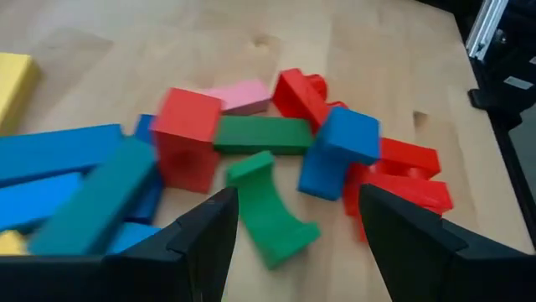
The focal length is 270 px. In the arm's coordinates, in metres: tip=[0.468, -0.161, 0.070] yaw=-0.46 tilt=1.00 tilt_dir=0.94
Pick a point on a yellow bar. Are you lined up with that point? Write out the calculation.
Yellow bar: pixel (19, 70)
Spot straight below the gripper: (264, 242)
Gap right in the image ≈ -0.169 m
Gap up in the image ≈ 0.102 m
Image right, in the arm's axes = (cos(yaw), sin(yaw)) = (cos(-0.46), sin(-0.46)) = (0.896, -0.444)
Image up, in the arm's axes = (-sin(yaw), cos(yaw)) = (0.444, 0.896)
Move = gap right × image right + gap up × image up = -0.169 × (0.896, -0.444) + 0.102 × (0.444, 0.896) = (-0.106, 0.166) m
Goal = tip + move = (0.468, -0.161) + (-0.106, 0.166) = (0.362, 0.005) m
Distance to move = √((-0.106)² + 0.166²) = 0.197 m
Lined up (within 0.02 m)? 0.197 ≥ 0.02, so no
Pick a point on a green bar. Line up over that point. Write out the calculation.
Green bar: pixel (249, 134)
Spot straight below the gripper: (264, 242)
Gap right in the image ≈ -0.011 m
Gap up in the image ≈ 0.075 m
Image right, in the arm's axes = (cos(yaw), sin(yaw)) = (cos(-0.46), sin(-0.46)) = (0.896, -0.444)
Image up, in the arm's axes = (-sin(yaw), cos(yaw)) = (0.444, 0.896)
Move = gap right × image right + gap up × image up = -0.011 × (0.896, -0.444) + 0.075 × (0.444, 0.896) = (0.023, 0.072) m
Goal = tip + move = (0.468, -0.161) + (0.023, 0.072) = (0.491, -0.089) m
Distance to move = √(0.023² + 0.072²) = 0.076 m
Lined up before the move (within 0.02 m)? 0.076 ≥ 0.02, so no
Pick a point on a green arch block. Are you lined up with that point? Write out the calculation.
Green arch block: pixel (281, 235)
Spot straight below the gripper: (264, 242)
Gap right in the image ≈ 0.008 m
Gap up in the image ≈ 0.003 m
Image right, in the arm's axes = (cos(yaw), sin(yaw)) = (cos(-0.46), sin(-0.46)) = (0.896, -0.444)
Image up, in the arm's axes = (-sin(yaw), cos(yaw)) = (0.444, 0.896)
Move = gap right × image right + gap up × image up = 0.008 × (0.896, -0.444) + 0.003 × (0.444, 0.896) = (0.009, -0.001) m
Goal = tip + move = (0.468, -0.161) + (0.009, -0.001) = (0.477, -0.162) m
Distance to move = √(0.009² + (-0.001)²) = 0.009 m
Lined up (within 0.02 m)? 0.009 < 0.02, so yes
